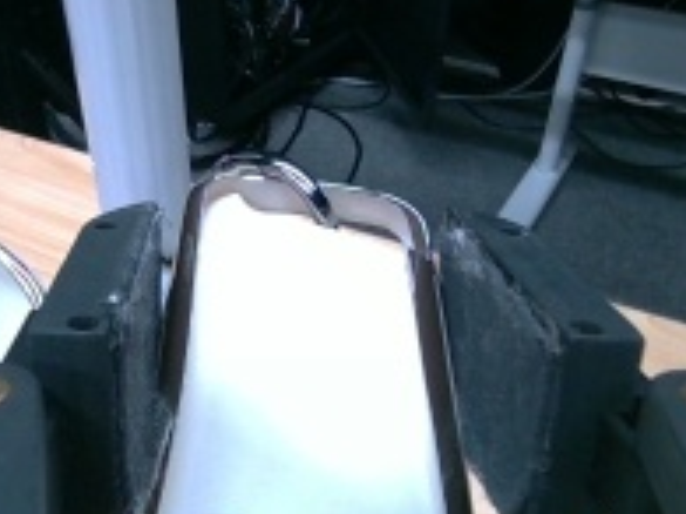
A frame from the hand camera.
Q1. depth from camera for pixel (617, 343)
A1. About 71 mm from the camera.

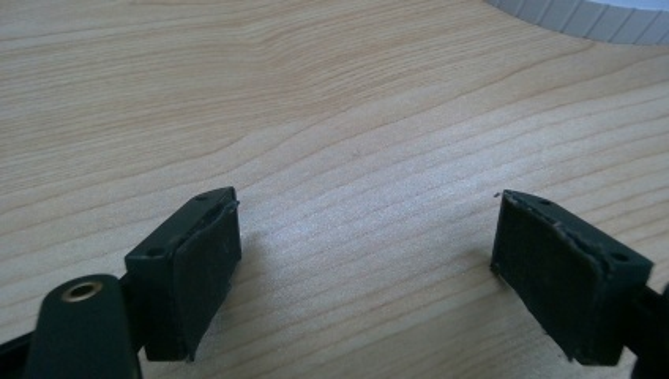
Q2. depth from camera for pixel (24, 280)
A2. About 104 mm from the camera.

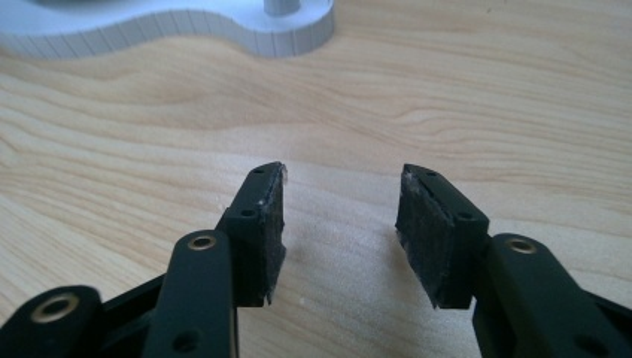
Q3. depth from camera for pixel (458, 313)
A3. About 100 mm from the camera.

